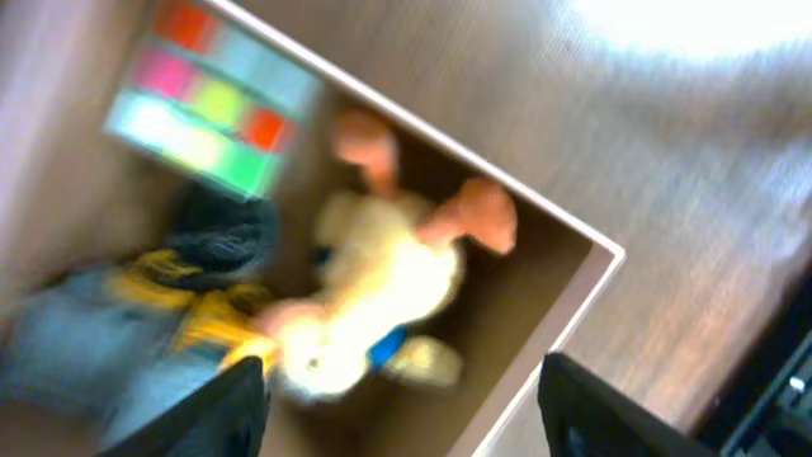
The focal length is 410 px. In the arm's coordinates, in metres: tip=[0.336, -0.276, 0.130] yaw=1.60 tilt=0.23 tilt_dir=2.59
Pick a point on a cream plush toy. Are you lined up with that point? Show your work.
Cream plush toy: at (390, 273)
Going straight down, the gripper lands at: (381, 256)
Offset right in the image ≈ 0.003 m
Offset up in the image ≈ -0.007 m
Image right, in the arm's axes = (cos(yaw), sin(yaw)) = (cos(1.60), sin(1.60)) = (-0.029, 1.000)
Image up, in the arm's axes = (-sin(yaw), cos(yaw)) = (-1.000, -0.029)
Move = offset right × image right + offset up × image up = 0.003 × (-0.029, 1.000) + (-0.007) × (-1.000, -0.029) = (0.007, 0.003) m
Goal = tip + move = (0.336, -0.276) + (0.007, 0.003) = (0.343, -0.273) m
Length of the move = √(0.007² + 0.003²) = 0.008 m
Lined up (within 0.02 m)? 0.008 < 0.02, so yes
